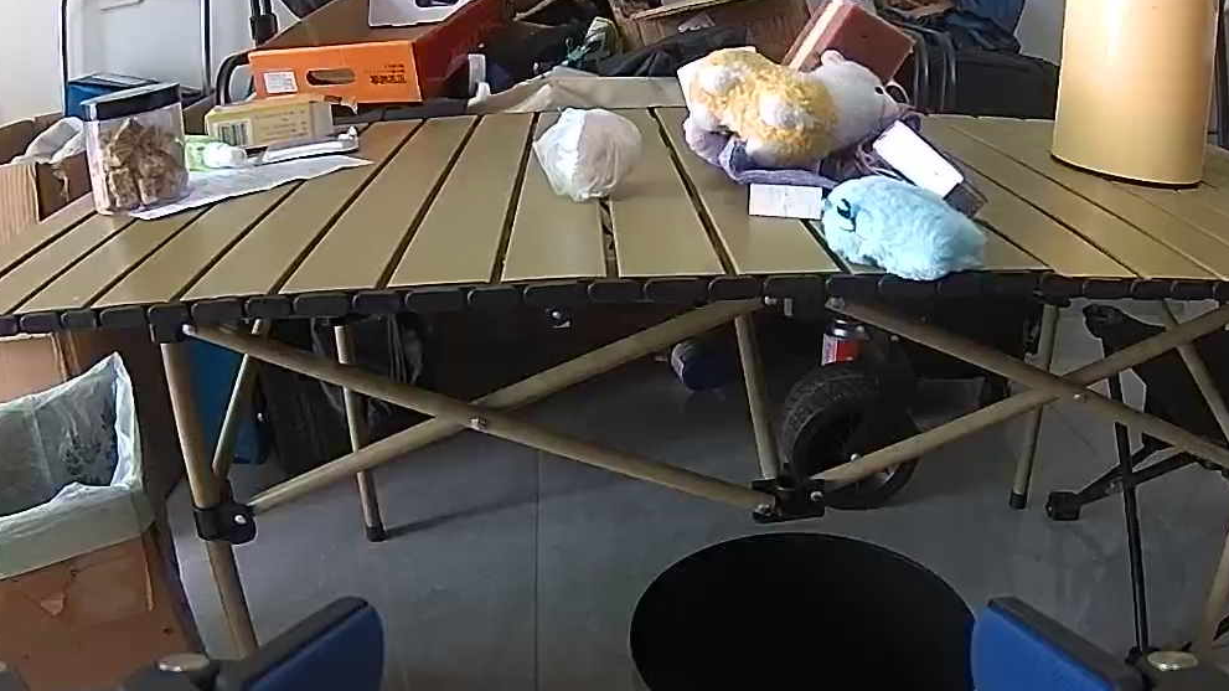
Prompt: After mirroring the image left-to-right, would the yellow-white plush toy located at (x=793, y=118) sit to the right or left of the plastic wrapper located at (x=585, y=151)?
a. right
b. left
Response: b

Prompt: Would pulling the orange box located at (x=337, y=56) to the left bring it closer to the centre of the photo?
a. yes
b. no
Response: b

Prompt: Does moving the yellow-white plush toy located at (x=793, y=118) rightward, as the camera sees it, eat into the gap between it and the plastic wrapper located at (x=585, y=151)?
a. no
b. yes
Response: a

